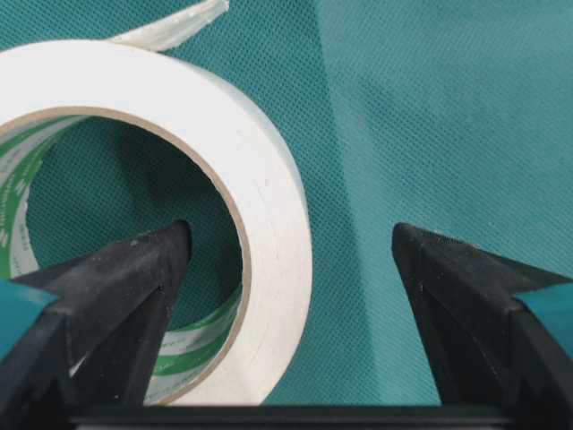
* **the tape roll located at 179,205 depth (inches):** 7.1
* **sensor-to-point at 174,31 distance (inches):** 6.7
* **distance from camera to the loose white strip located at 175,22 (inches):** 6.6
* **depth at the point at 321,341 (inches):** 7.4
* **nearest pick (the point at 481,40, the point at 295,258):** point at 295,258
